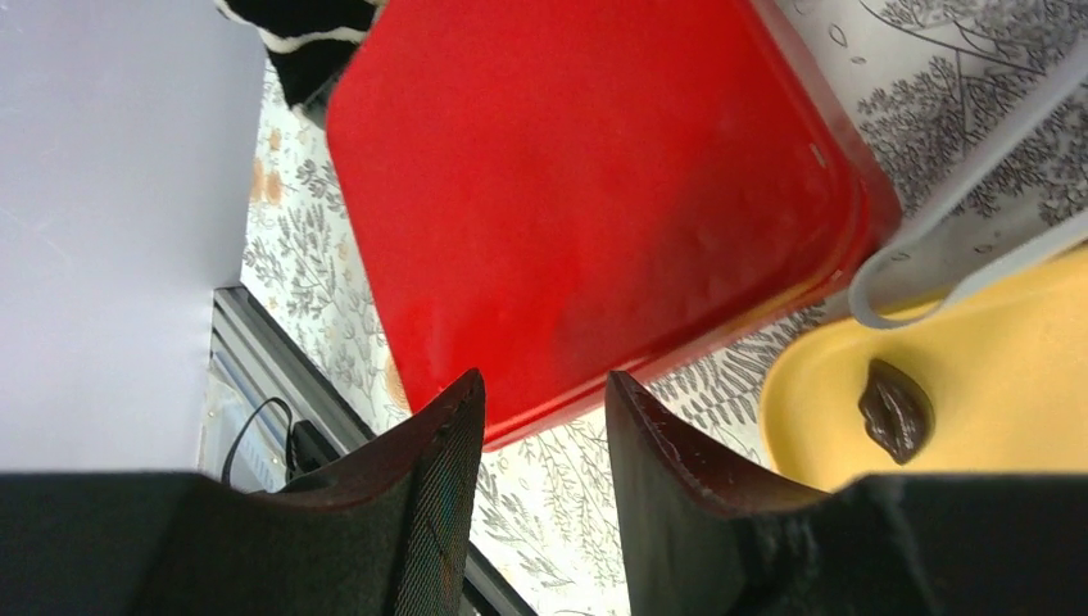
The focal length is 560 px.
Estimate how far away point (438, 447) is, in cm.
9.2
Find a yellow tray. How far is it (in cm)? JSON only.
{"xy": [994, 356], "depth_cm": 15.9}
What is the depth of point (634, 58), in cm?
15.4
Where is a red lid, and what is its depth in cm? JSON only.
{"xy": [602, 182], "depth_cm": 16.3}
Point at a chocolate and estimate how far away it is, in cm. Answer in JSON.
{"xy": [897, 410], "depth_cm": 16.8}
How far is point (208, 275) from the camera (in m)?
0.556
